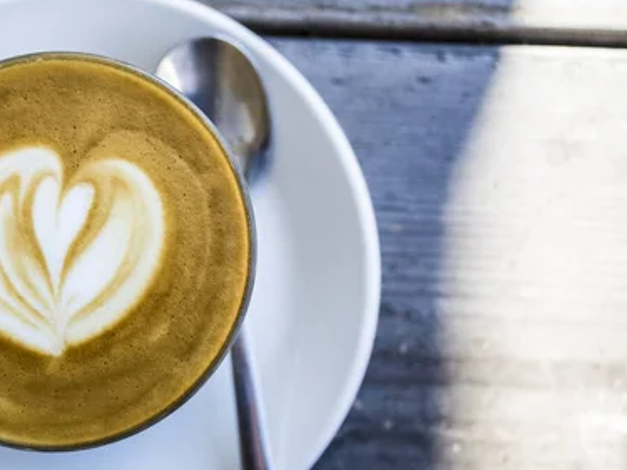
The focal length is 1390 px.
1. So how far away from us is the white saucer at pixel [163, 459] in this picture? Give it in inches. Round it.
13 inches
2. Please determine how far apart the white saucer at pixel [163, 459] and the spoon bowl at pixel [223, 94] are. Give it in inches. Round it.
4 inches
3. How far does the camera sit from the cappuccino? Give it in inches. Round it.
12 inches
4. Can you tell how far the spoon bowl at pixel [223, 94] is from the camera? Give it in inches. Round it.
13 inches
